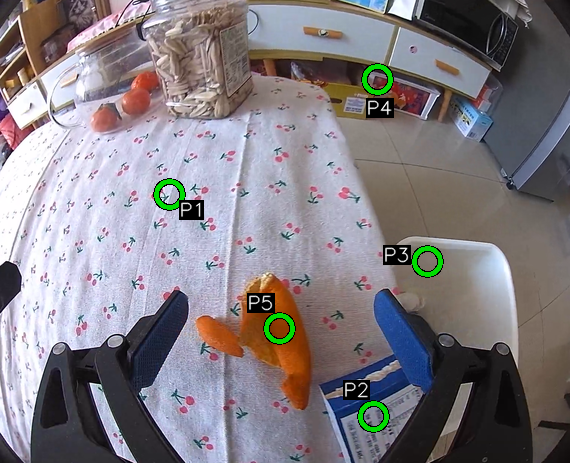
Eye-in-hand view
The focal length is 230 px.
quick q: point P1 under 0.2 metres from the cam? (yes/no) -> yes
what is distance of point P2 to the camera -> The depth is 0.094 metres.
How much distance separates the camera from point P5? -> The depth is 0.115 metres.
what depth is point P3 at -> That's 0.249 metres.
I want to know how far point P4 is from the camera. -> The camera is 0.700 metres from point P4.
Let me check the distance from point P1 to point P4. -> My estimate is 0.885 metres.
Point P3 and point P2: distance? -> My estimate is 0.211 metres.
